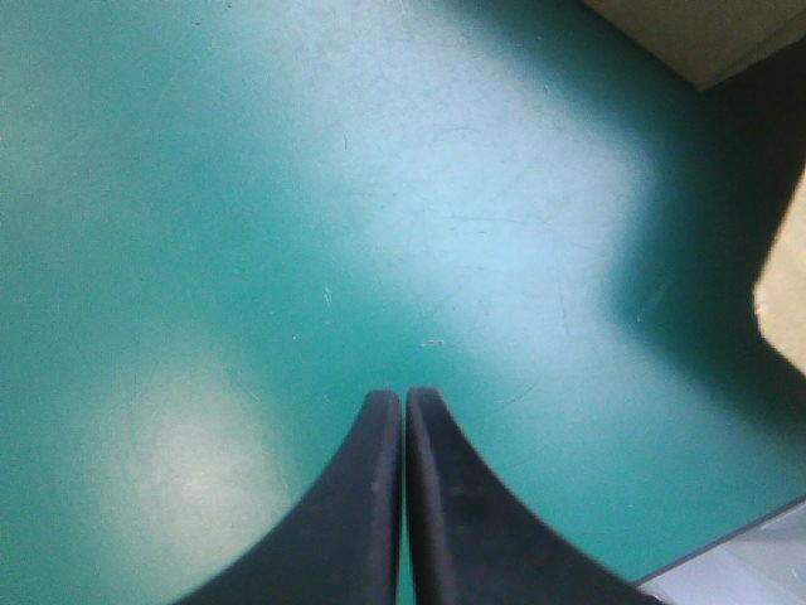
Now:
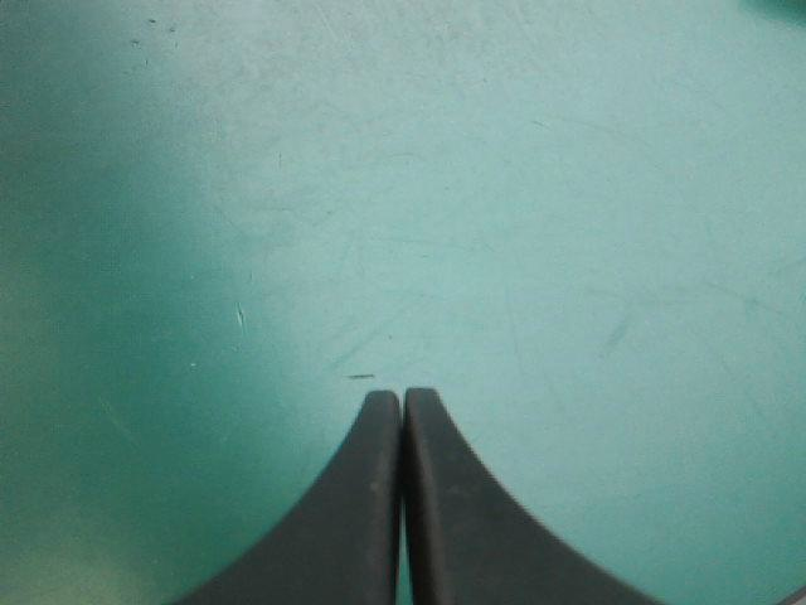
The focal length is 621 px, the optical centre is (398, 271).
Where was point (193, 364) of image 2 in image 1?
[292, 339]
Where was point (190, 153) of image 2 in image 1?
[265, 143]
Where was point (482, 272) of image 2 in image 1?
[535, 244]
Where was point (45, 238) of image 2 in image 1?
[157, 235]
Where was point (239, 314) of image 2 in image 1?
[325, 294]
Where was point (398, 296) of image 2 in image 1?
[459, 271]
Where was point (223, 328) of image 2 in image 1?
[313, 307]
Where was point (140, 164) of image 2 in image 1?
[223, 158]
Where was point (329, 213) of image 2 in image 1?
[394, 195]
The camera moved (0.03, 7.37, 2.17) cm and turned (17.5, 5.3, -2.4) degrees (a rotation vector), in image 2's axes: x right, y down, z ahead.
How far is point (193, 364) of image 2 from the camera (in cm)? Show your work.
Match in image 1: (292, 339)
Lens distortion: small
Corrected for the turn = (292, 339) rotated by (-17.5, -5.3, 2.4) degrees = (212, 542)
Disparity in y = 542 - 364 = 178 px
Pixels from centre = 542 - 271 = 271 px
Depth = (focal length * move down - pixels from centre * move ahead) / disparity = (621 * 7.37 - 271 * 2.17) / 178 = (4576.77 - 588.07) / 178 = 3988.7 / 178 = 22.4 cm
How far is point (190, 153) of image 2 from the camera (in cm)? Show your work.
Match in image 1: (265, 143)
Lens distortion: small
Corrected for the turn = (265, 143) rotated by (-17.5, -5.3, 2.4) degrees = (208, 327)
Disparity in y = 327 - 153 = 174 px
Pixels from centre = 327 - 271 = 56 px
Depth = (focal length * move down - pixels from centre * move ahead) / disparity = (621 * 7.37 - 56 * 2.17) / 174 = (4576.77 - 121.52) / 174 = 4455.25 / 174 = 25.6 cm
